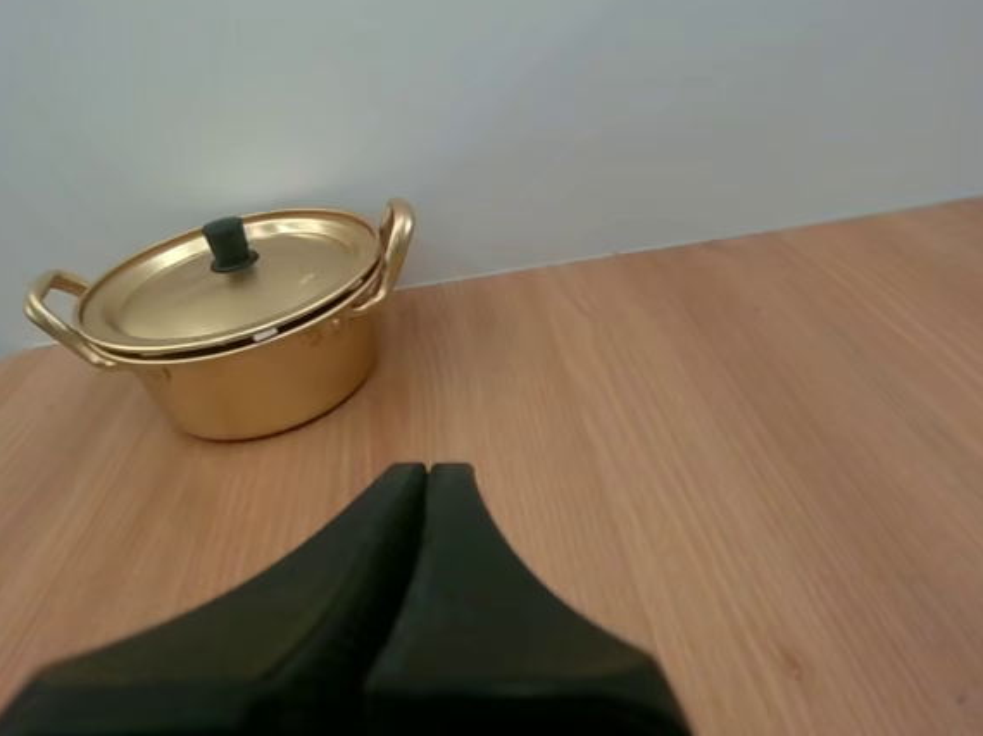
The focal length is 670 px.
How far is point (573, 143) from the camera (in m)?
0.47
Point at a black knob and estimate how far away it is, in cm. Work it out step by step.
Location: (233, 254)
Edges: (224, 217), (236, 269)
Size in pixels = √((236 − 224)² + (269 − 217)²) = 53 px
Physical size ≈ 3.1 cm
Distance = focal length × physical size / size in pixels = 670 × 3.1 / 53 = 39.2 cm
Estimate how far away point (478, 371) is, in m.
0.40
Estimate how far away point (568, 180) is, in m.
0.48
